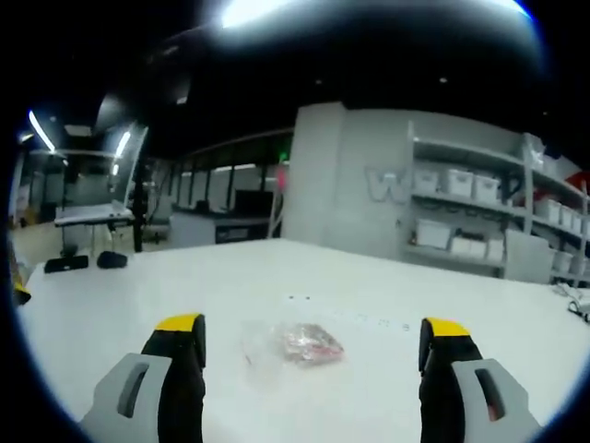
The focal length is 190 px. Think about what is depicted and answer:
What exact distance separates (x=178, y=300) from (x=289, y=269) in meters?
0.34

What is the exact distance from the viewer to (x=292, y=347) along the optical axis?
0.737 feet

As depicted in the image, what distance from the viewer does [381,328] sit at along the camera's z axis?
0.29 m

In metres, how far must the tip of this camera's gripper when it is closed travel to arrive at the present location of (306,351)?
0.13

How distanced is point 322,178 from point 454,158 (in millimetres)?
1802

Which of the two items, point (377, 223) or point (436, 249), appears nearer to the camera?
point (436, 249)

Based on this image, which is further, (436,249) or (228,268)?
(436,249)

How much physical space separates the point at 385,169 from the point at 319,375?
2.67 metres

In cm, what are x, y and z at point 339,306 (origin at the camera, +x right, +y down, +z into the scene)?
(6.5, 15.5, 36.9)

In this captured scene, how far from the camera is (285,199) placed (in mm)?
2846

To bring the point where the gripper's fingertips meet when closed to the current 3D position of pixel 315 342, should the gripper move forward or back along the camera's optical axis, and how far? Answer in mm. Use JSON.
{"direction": "forward", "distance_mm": 91}

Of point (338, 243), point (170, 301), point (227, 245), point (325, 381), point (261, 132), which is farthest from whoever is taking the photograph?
point (261, 132)

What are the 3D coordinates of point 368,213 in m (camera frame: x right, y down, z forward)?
(0.811, -0.214, 2.530)

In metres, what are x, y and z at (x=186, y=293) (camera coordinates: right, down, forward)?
(-0.234, 0.125, 0.313)

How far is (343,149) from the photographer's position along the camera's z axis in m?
2.64

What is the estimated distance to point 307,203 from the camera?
2716 millimetres

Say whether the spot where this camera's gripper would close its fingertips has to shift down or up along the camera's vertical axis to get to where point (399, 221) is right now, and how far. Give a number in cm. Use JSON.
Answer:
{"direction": "up", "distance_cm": 15.6}

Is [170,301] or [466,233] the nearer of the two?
[170,301]

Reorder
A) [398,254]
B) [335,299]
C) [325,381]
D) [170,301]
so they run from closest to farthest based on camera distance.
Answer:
1. [325,381]
2. [170,301]
3. [335,299]
4. [398,254]

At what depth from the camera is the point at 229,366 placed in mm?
170

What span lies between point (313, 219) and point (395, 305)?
2324 mm

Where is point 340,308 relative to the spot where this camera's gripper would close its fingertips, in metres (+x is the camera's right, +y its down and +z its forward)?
(0.054, 0.100, 0.233)

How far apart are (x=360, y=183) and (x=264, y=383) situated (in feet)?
8.73

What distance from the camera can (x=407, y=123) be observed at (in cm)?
225.7

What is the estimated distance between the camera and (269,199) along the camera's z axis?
284.2 cm

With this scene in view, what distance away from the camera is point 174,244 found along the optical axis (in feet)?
7.08

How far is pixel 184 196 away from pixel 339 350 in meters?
5.48
